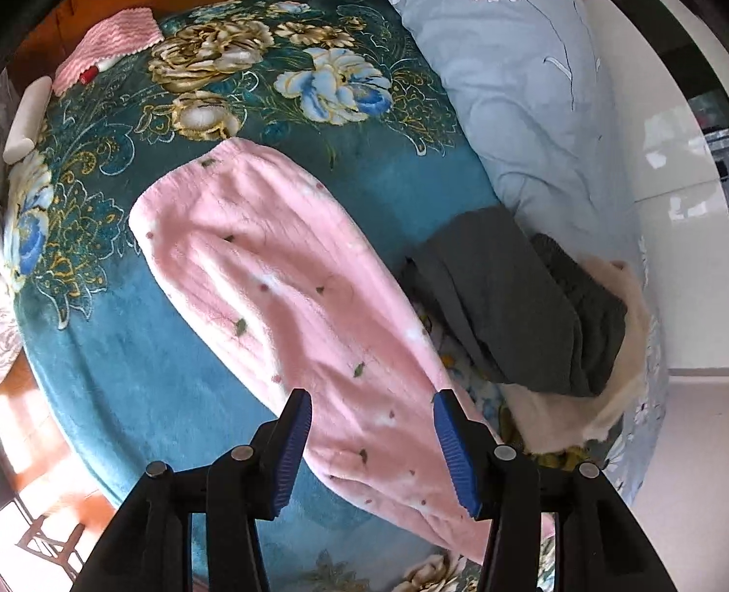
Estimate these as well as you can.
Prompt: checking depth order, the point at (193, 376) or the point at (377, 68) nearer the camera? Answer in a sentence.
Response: The nearer one is the point at (193, 376).

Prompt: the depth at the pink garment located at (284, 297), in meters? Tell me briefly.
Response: Somewhere near 0.287 metres.

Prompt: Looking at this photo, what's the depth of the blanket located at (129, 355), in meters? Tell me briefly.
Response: 0.241 metres, roughly.

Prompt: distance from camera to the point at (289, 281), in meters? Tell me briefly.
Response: Depth: 0.297 metres.

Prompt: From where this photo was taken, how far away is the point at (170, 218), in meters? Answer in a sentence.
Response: I'd say 0.239 metres.

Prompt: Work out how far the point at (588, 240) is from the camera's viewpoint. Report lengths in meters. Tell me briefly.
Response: 0.482 metres.

